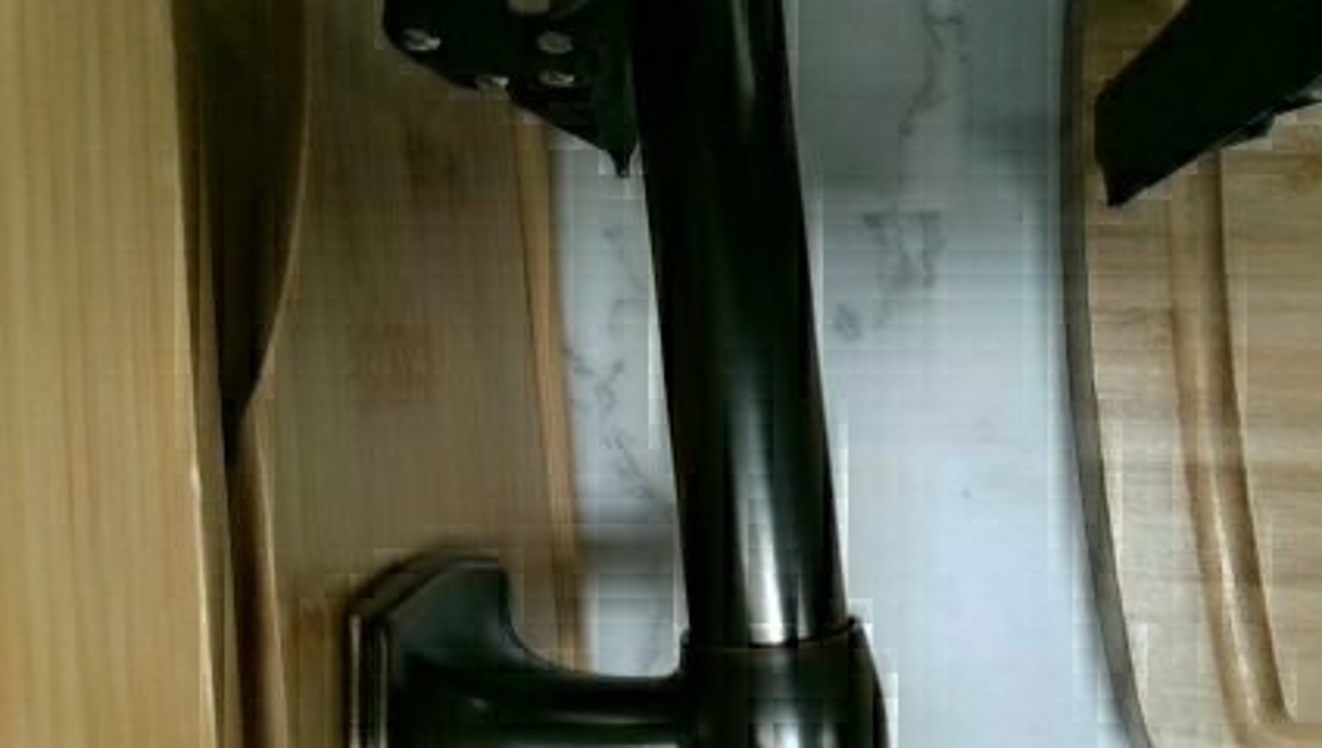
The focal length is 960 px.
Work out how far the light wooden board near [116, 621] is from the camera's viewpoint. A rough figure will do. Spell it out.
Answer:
nine centimetres
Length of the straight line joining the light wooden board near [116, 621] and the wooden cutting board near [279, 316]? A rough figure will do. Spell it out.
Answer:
four centimetres
